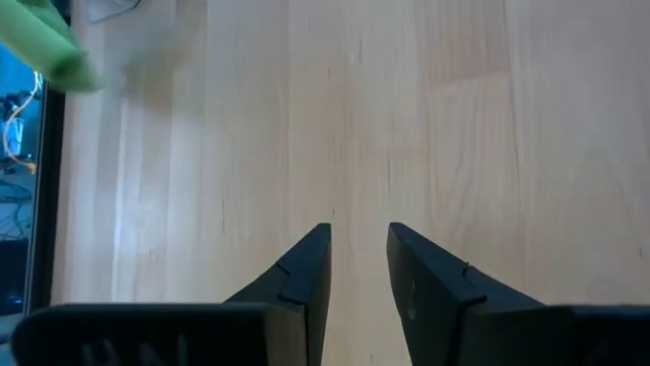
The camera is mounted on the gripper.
Please estimate how far pixel 266,37 lies from pixel 57,145. In cm, please. Just the number.
Answer: 35.9
As seen in the photo, which lies farther from the camera: pixel 57,145 or pixel 310,111?
Answer: pixel 57,145
Depth reading at pixel 116,180? In cm, please. Just the number.
Answer: 35.1
